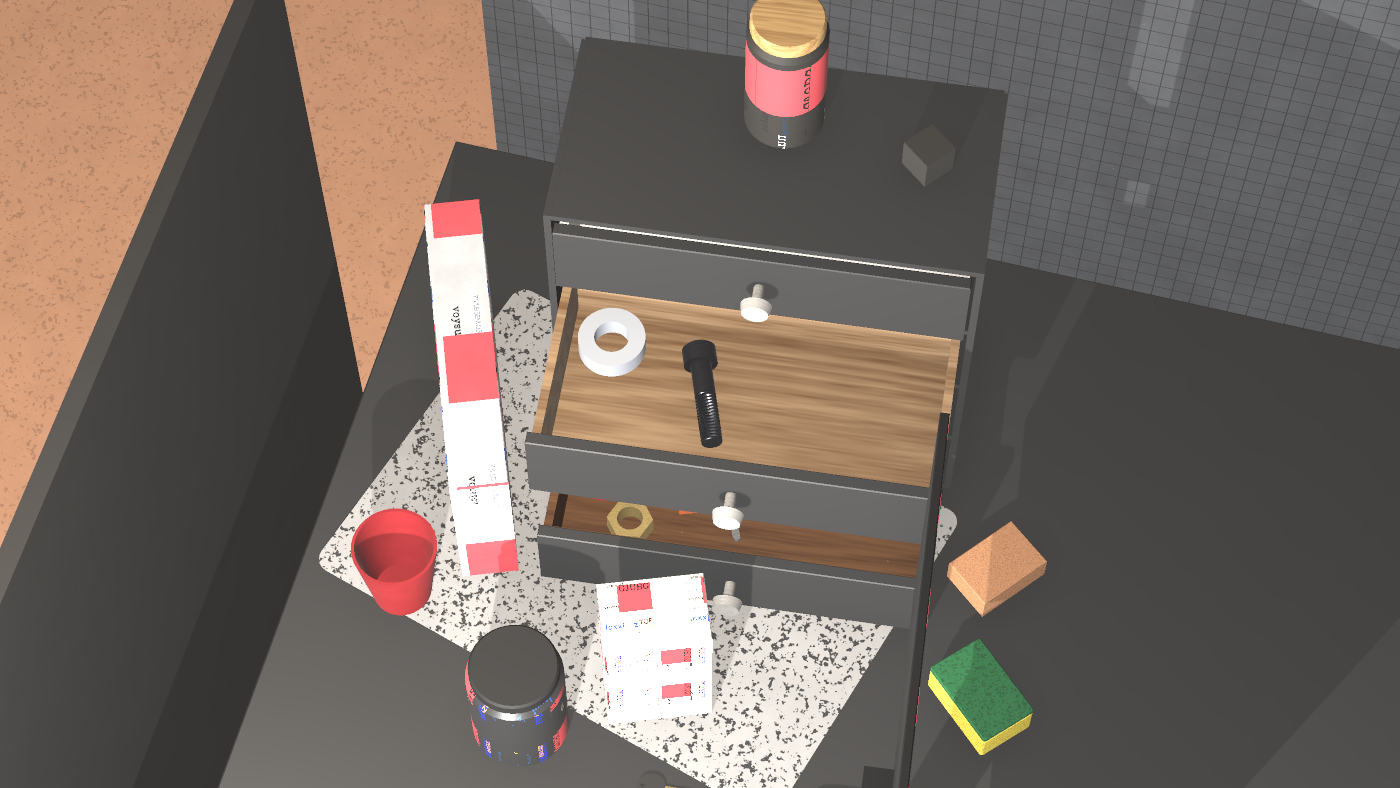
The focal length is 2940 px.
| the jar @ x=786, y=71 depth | 2.5 meters. |
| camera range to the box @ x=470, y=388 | 2.7 meters. |
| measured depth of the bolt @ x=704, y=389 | 2.6 meters. |
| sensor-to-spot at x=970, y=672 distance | 2.7 meters. |
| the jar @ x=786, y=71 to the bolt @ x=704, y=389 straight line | 0.3 meters. |
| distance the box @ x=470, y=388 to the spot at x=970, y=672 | 0.5 meters. |
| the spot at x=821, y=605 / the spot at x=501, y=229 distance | 0.5 meters. |
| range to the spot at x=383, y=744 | 2.7 meters. |
